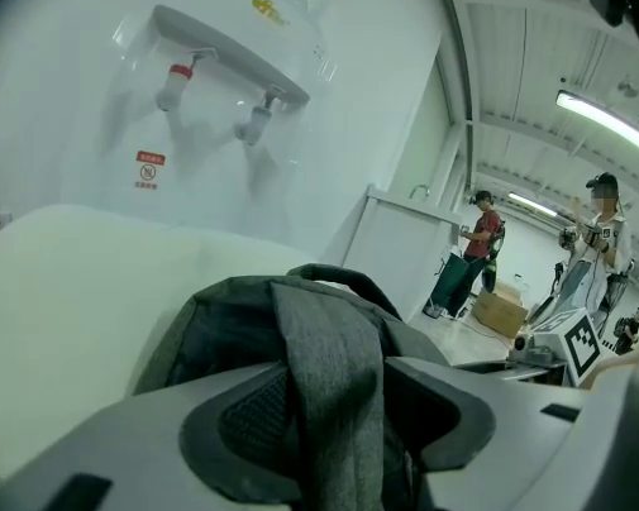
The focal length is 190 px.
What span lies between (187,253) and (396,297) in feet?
3.225

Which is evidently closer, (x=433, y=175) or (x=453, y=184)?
(x=433, y=175)

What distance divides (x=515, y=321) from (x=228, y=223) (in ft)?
10.756

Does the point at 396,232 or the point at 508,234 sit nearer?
the point at 396,232

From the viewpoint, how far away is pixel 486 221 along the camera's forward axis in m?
1.679

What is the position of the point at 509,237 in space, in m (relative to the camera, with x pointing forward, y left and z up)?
(3.488, -4.767, 0.548)

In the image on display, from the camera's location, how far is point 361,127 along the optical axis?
0.794m

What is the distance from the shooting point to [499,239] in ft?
5.370

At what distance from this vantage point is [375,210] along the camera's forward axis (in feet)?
3.325

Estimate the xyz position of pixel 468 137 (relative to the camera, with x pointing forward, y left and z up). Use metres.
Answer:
(2.461, -2.532, 2.135)

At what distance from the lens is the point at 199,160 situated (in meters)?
0.218

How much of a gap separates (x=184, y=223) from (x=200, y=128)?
0.124m

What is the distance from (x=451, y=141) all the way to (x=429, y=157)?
0.889 metres

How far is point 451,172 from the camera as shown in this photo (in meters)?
3.024

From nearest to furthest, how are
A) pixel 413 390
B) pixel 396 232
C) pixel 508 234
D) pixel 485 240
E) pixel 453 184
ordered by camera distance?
pixel 413 390
pixel 396 232
pixel 485 240
pixel 453 184
pixel 508 234

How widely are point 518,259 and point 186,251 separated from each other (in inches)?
236.31

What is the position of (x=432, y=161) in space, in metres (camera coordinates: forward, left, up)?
(2.061, -1.403, 1.232)

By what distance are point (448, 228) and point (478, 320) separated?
2375 millimetres

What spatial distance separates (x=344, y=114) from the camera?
0.701 m

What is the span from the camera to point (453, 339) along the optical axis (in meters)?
1.429

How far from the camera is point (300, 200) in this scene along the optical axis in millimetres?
738

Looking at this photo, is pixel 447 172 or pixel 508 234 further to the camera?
pixel 508 234

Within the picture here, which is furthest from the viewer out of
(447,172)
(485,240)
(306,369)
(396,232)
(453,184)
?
(453,184)
